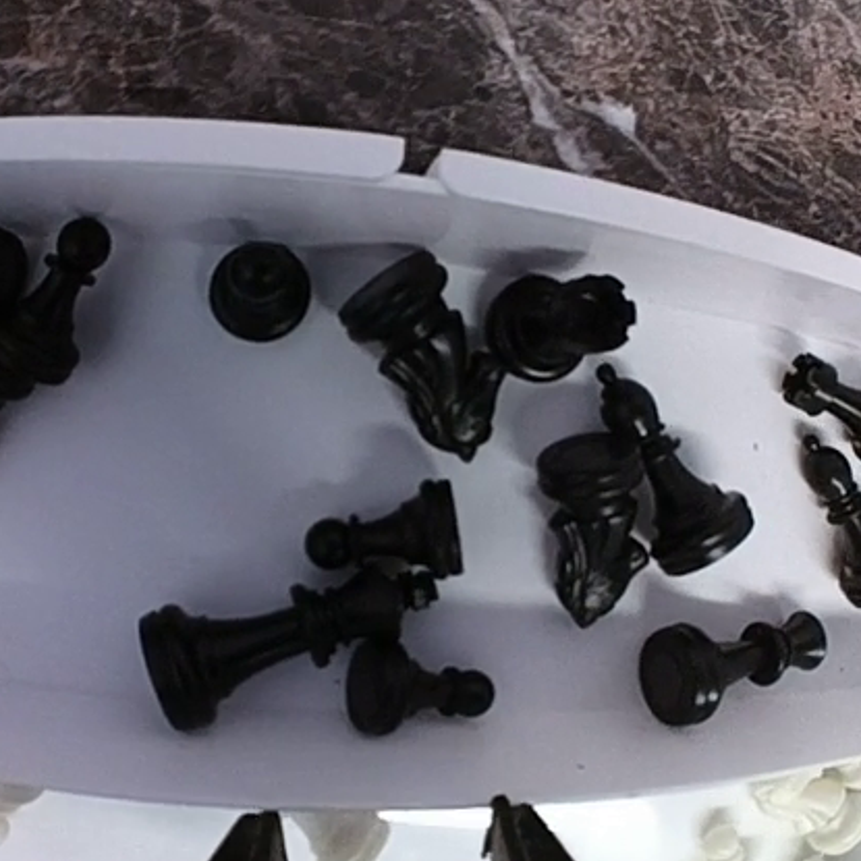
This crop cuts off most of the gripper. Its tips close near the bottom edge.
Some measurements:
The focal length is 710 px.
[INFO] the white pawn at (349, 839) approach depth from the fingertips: 1 centimetre
